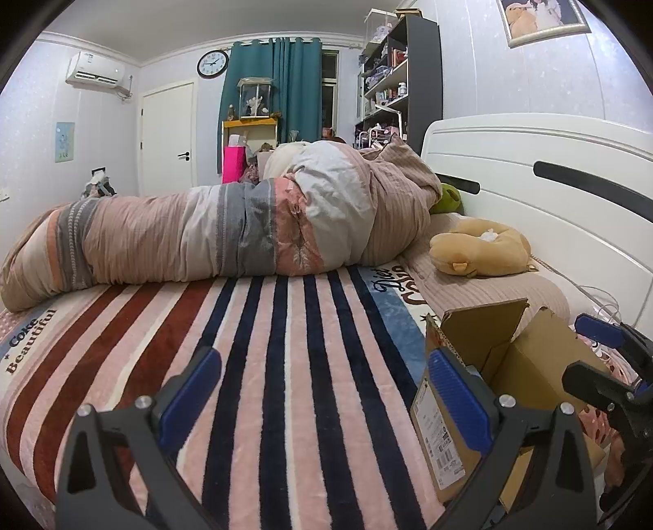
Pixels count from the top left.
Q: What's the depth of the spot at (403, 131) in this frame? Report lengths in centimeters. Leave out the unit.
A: 149.2
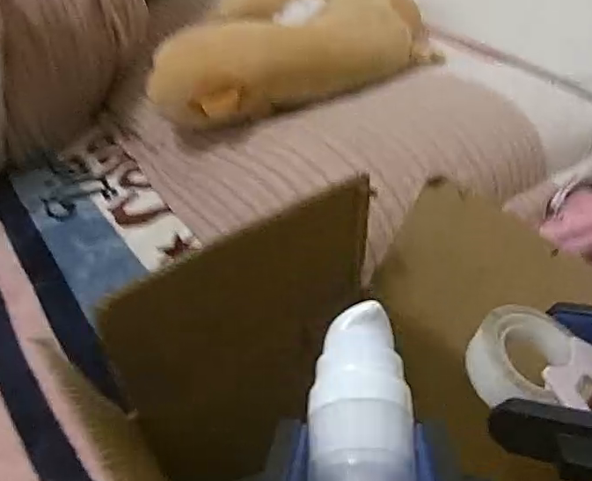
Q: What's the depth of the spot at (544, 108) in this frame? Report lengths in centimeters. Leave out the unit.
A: 47.1
